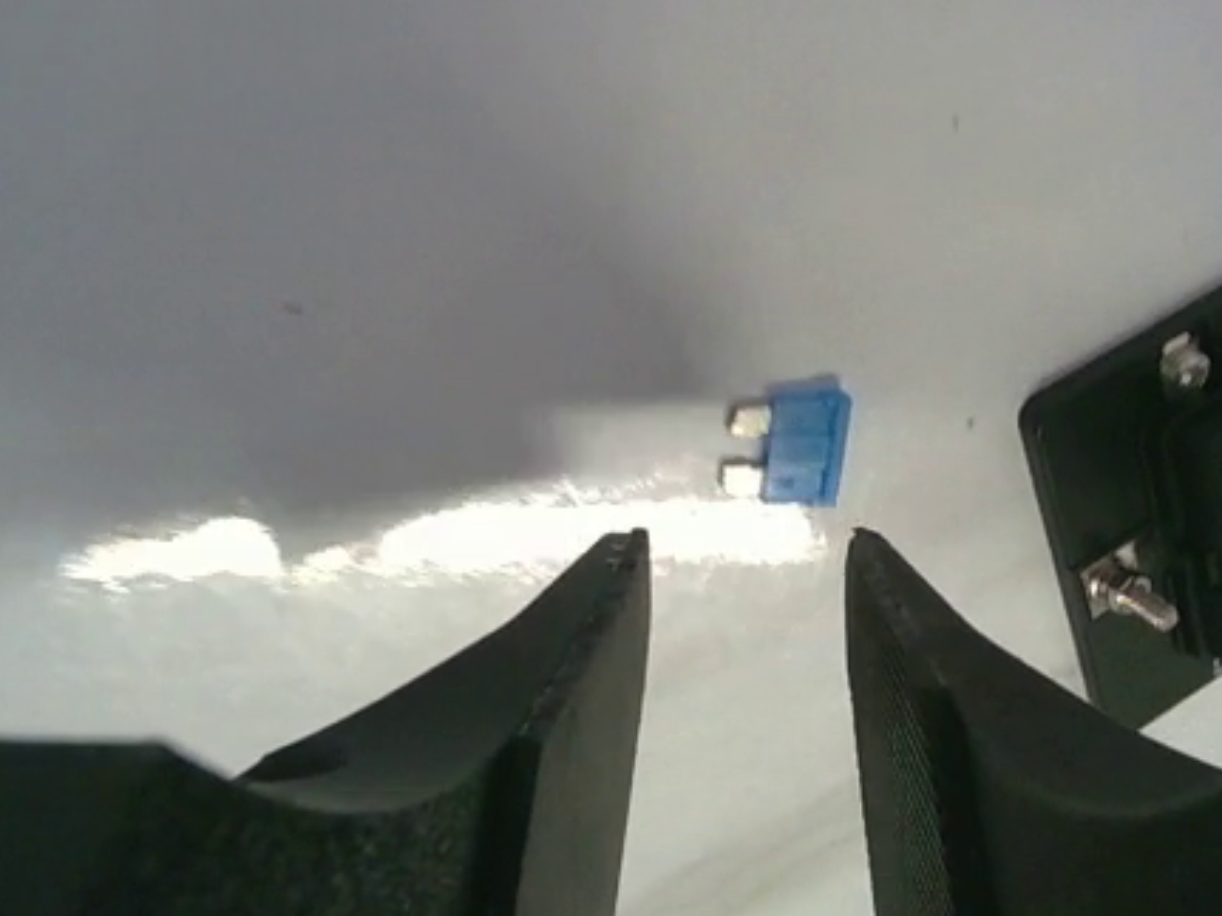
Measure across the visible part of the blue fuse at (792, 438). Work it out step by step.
Real size: about 1.9 cm
Edge pixels: (729, 429), (844, 446)
Size in pixels = sqrt((844 - 729)^2 + (446 - 429)^2) = 116 px
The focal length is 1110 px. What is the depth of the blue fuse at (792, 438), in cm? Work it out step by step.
Depth = focal length * real size / size in pixels = 1110 * 1.9 / 116 = 18.2 cm
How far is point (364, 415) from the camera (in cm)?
14.9
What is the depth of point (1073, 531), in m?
0.20
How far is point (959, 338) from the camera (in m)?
0.18
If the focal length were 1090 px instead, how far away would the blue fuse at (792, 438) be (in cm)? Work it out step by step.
Depth = focal length * real size / size in pixels = 1090 * 1.9 / 116 = 17.9 cm
